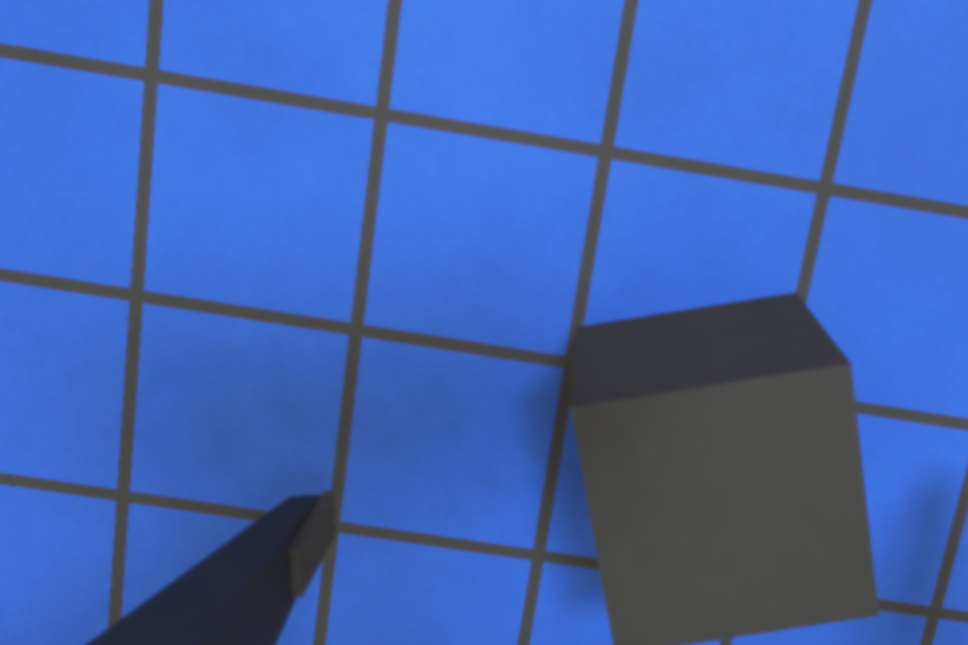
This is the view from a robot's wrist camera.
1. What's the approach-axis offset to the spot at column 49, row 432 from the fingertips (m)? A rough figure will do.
0.03 m
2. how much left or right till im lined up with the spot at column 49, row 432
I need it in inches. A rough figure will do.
Left 4 in
